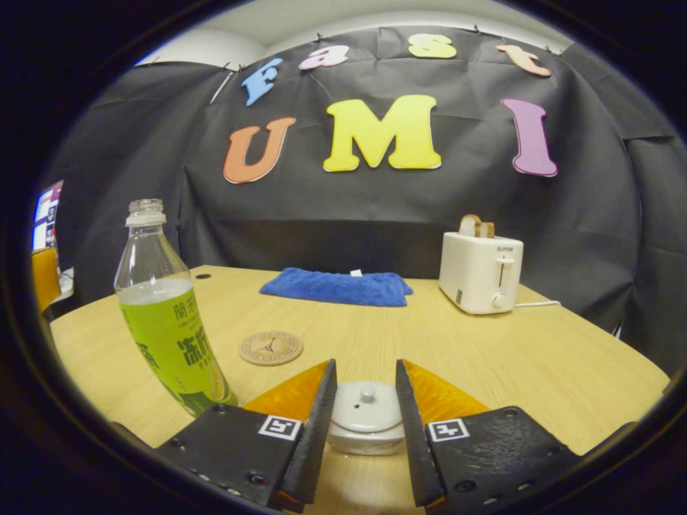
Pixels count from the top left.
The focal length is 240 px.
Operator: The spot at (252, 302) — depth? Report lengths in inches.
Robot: 18.5
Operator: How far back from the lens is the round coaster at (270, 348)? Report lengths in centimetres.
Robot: 28.1
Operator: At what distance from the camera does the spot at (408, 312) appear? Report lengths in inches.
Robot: 16.7
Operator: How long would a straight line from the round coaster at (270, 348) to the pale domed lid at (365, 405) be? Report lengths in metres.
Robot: 0.227
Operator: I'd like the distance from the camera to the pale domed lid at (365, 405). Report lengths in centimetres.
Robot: 9.2
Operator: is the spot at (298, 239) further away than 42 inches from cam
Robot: no
